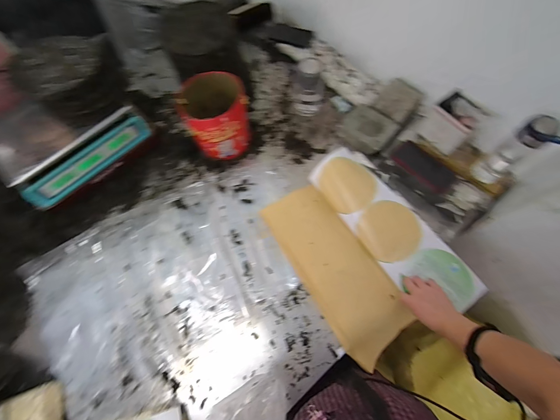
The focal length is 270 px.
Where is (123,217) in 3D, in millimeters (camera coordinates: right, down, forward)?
(-447, 21, 765)

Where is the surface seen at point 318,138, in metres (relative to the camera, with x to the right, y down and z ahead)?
(0.121, -0.227, 0.860)

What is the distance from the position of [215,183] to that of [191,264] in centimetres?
24.6

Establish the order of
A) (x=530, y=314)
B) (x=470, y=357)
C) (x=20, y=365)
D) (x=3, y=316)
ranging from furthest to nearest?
(x=530, y=314)
(x=3, y=316)
(x=20, y=365)
(x=470, y=357)

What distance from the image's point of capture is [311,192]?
2.532ft

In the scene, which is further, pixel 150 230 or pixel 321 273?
pixel 150 230

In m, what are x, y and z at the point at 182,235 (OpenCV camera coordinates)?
(-0.268, 0.069, 0.738)

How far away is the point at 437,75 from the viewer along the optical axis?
72.4cm

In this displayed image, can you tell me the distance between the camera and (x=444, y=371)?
798 mm

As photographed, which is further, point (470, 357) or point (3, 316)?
point (3, 316)

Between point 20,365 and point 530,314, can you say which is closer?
point 20,365

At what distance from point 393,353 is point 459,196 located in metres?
0.572

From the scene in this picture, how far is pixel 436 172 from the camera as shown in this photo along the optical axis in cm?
75.4

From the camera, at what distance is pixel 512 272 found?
75.6 cm

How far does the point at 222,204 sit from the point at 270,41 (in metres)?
0.668

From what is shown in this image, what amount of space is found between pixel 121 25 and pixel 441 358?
5.414ft

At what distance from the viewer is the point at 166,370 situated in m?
0.618

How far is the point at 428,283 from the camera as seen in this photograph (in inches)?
24.47

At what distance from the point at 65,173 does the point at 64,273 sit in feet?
0.860

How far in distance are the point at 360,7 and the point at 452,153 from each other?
1.638 feet

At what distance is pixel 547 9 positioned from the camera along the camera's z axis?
22.79 inches

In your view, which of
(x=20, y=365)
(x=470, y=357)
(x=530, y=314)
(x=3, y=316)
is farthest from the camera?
(x=530, y=314)

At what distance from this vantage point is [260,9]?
104.9cm
